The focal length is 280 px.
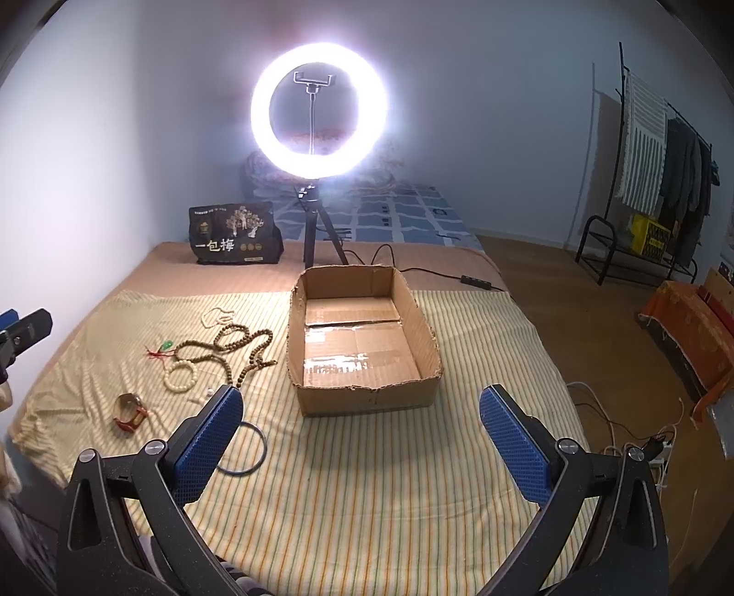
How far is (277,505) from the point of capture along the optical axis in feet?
0.72

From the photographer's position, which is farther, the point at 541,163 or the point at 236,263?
the point at 541,163

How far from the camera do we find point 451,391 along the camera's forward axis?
0.34 metres

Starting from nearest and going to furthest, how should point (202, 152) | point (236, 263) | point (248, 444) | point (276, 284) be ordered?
point (248, 444) → point (276, 284) → point (236, 263) → point (202, 152)

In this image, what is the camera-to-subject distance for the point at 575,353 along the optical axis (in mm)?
843

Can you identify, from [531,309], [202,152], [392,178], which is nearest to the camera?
[202,152]

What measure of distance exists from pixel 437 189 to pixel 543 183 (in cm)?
83.1

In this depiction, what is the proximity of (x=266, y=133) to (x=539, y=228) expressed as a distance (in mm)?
1964

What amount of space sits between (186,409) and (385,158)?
1192mm

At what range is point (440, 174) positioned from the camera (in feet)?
5.24

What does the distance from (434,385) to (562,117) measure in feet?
6.77

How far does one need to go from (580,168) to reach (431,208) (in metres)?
1.40

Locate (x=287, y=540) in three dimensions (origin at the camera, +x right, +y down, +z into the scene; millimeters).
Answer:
(-69, 222, 190)

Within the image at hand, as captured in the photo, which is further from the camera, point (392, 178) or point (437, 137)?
point (437, 137)

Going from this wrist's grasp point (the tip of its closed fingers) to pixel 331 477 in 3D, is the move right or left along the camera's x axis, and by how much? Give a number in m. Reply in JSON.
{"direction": "left", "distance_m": 0.032}

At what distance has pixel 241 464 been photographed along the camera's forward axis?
0.830 feet

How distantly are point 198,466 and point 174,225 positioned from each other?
38.51 inches

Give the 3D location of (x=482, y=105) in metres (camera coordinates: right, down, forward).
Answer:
(0.746, -1.223, 1.294)

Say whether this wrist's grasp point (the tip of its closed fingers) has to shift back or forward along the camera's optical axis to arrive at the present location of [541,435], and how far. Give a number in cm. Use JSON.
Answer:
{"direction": "back", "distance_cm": 6.1}

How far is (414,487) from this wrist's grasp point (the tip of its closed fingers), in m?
0.20

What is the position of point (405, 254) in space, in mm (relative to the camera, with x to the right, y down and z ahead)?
(110, -124, 686)

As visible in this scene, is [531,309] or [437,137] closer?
[531,309]

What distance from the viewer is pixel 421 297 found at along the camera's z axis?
1.724ft

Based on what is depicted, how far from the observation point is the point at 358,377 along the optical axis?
358mm

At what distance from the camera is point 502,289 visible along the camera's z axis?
0.58m

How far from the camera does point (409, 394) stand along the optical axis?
0.966 ft

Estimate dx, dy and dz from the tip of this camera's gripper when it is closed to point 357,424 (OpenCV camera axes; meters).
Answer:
(-0.005, 0.102, 0.178)
